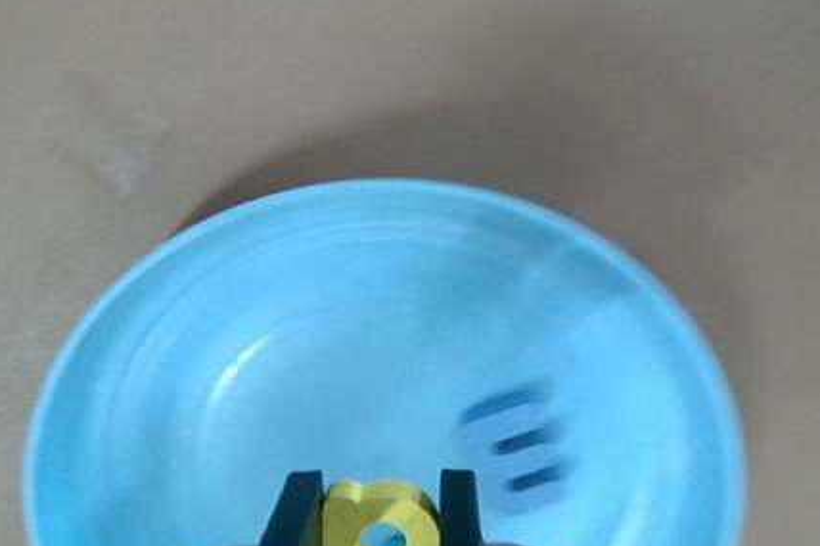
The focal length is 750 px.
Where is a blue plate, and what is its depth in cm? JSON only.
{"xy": [364, 330], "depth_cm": 20.9}
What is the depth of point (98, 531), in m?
0.212
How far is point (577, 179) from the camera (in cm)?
20.2
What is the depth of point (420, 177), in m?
0.201
